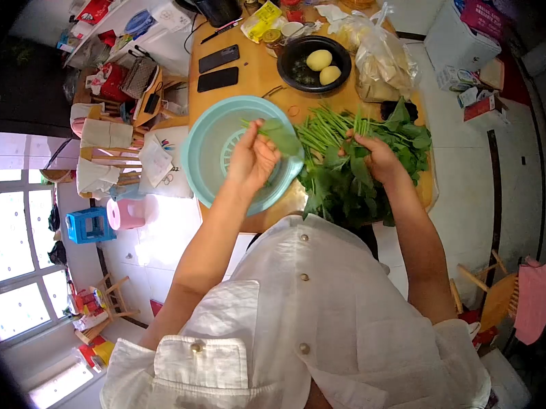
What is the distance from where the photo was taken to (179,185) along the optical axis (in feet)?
3.374

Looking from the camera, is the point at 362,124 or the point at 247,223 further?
the point at 247,223

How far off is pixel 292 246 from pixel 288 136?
0.165m

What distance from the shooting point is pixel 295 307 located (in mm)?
185

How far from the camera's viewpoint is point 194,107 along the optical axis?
64.5cm

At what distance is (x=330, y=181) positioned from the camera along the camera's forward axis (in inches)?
14.89

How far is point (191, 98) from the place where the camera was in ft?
2.126

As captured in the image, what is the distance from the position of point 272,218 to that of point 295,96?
0.378m

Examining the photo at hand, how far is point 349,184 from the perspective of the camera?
17.58 inches

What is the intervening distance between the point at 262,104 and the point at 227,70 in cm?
29.4

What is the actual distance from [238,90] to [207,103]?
0.391ft

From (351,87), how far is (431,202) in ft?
1.425

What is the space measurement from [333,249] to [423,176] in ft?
1.447

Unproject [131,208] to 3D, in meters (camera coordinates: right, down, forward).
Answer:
(-1.313, 0.042, 1.614)

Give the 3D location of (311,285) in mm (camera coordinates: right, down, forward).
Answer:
(40, 87, 210)

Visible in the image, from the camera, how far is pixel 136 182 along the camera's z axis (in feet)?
3.474

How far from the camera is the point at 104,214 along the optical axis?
1724 mm

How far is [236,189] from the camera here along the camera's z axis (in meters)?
0.322

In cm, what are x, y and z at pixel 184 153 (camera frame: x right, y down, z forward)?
(-25.1, -14.4, 54.5)
